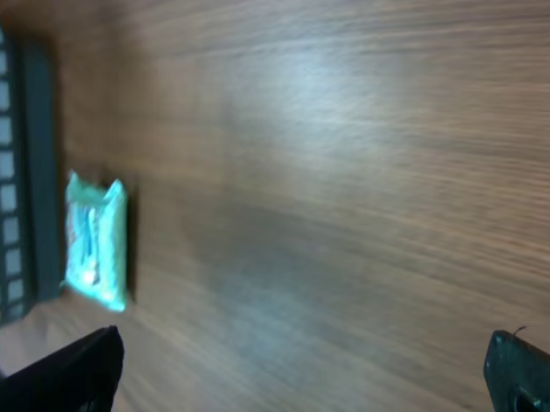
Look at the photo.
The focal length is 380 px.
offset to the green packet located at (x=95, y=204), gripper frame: Left 195 mm; down 70 mm; forward 246 mm
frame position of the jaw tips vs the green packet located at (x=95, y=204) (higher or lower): Lower
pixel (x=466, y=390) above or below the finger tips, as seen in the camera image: Below
